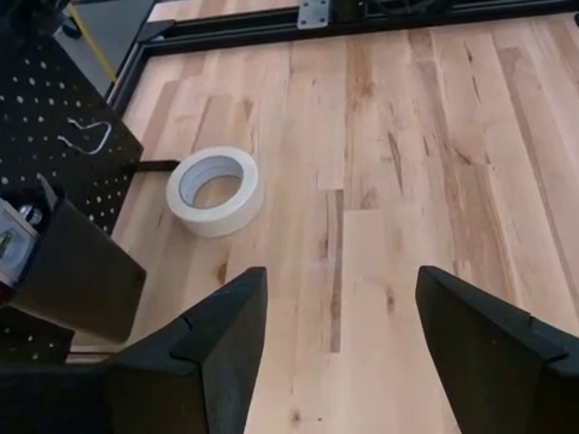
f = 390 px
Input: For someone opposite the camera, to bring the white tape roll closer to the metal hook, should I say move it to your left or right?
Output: Right.
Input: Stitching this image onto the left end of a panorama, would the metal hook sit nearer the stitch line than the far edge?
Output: No.
